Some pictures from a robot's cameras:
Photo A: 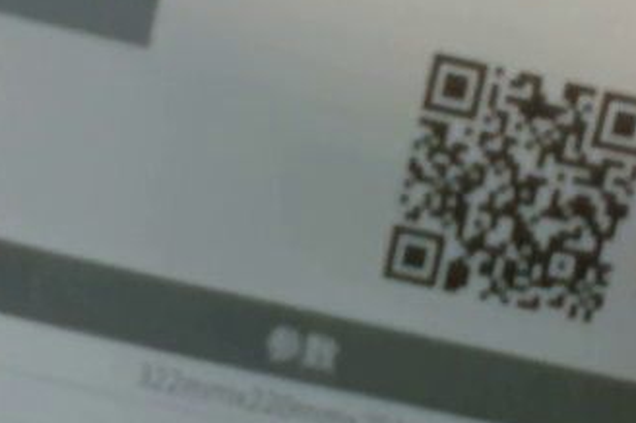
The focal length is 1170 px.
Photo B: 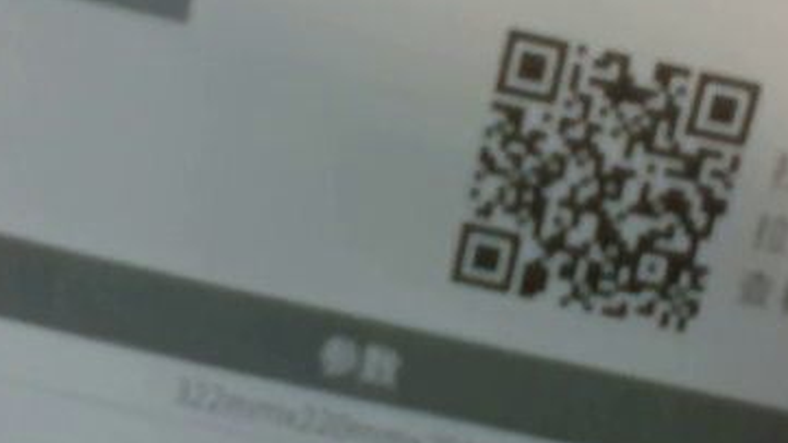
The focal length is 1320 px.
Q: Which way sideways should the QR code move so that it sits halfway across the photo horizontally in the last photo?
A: left
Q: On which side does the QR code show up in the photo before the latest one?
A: right
